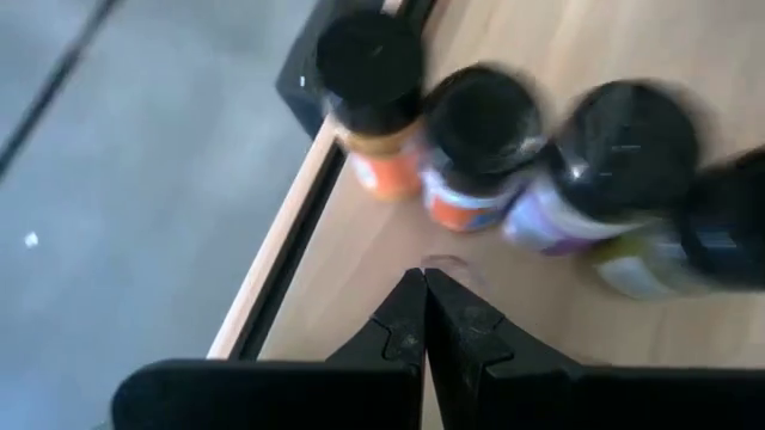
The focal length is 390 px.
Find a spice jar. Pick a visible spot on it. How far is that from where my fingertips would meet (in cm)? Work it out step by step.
Where the fingertips would meet: at (420, 285), depth ≈ 11.0 cm
Spice jar: at (482, 115), depth ≈ 13.1 cm
Forward = object depth − fingertip depth = 13.1 − 11.0 = 2.1 cm
Right of the fingertips ≈ 2.3 cm
Down from the fingertips ≈ -5.4 cm
Distance = √(forward² + right² + down²) = √(2.1² + 2.3² + (-5.4)²) = 6.2 cm
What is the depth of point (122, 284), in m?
1.170
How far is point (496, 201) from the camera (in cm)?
15.6
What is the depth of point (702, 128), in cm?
11.7
